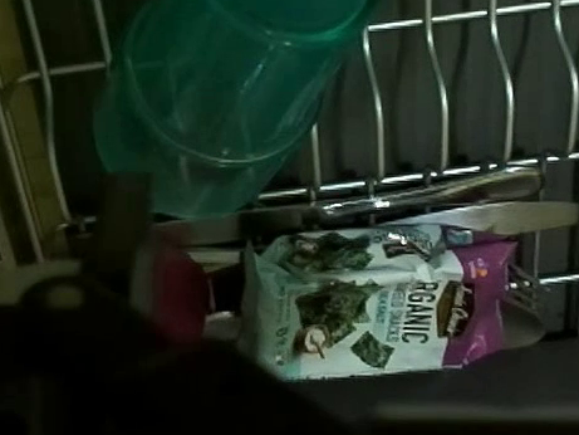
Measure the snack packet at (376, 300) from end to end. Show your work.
Actual size ≈ 13.7 cm
Opposite edges: (244, 310), (505, 292)
Size in the image = √((505 - 244)² + (310 - 292)²) = 262 px
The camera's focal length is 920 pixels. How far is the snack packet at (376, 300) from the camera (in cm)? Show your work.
Depth = focal length × actual size / size in the image = 920 × 13.7 / 262 = 48.1 cm
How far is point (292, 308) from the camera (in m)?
0.461
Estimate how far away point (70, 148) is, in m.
0.458
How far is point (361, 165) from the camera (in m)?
0.482
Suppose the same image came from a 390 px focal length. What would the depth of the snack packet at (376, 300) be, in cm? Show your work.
Depth = focal length × actual size / size in the image = 390 × 13.7 / 262 = 20.4 cm
